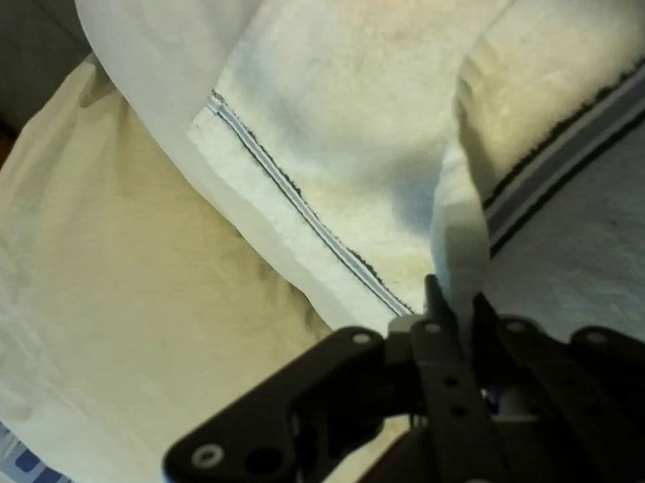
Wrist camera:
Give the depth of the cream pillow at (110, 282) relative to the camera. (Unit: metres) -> About 0.408 metres
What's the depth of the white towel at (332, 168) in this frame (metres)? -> About 0.224 metres
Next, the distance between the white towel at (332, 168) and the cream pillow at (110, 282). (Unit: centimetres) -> About 26.1 centimetres
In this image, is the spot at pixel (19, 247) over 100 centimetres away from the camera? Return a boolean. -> False
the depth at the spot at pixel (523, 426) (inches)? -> About 3.6 inches
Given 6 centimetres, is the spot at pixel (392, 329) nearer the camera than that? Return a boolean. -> False
